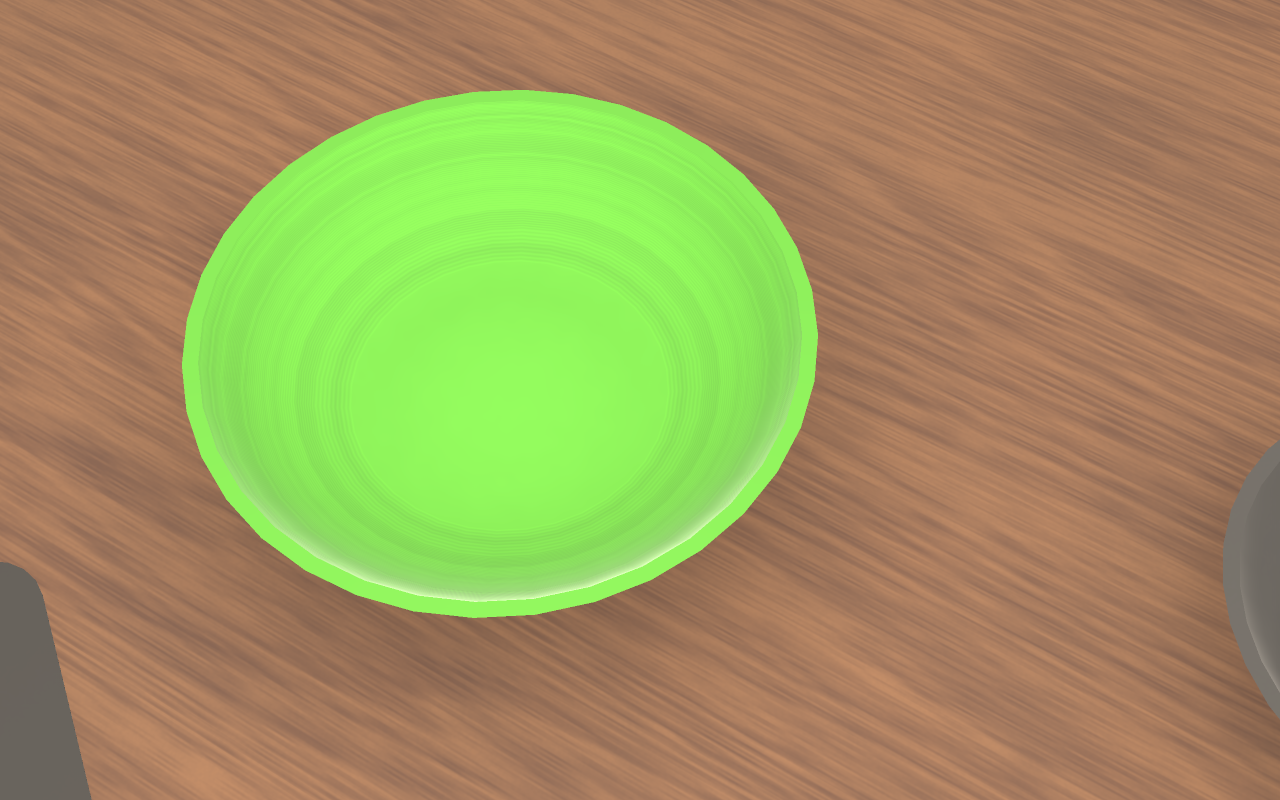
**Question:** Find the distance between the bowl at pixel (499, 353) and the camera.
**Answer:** 33.3cm.

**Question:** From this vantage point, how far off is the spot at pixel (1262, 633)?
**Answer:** 29.3cm.

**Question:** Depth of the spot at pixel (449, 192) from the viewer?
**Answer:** 34.6cm.

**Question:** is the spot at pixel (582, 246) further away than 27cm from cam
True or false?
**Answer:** True.

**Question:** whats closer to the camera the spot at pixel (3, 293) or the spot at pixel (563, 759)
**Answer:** The spot at pixel (563, 759).

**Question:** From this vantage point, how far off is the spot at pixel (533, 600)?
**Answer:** 28.0cm.

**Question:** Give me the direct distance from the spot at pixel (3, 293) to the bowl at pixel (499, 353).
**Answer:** 10.8cm.

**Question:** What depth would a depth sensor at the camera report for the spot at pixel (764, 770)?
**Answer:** 29.1cm.

